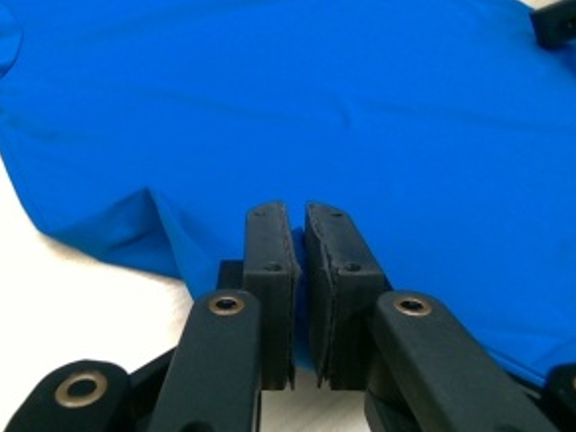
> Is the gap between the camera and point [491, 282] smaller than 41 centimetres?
yes
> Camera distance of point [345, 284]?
~8.1 centimetres
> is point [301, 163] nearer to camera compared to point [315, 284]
no
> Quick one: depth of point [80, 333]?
~14.9 centimetres
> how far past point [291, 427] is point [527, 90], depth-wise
~11.9 centimetres
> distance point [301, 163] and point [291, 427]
~11.7 centimetres
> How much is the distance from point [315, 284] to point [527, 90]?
~22.8 centimetres
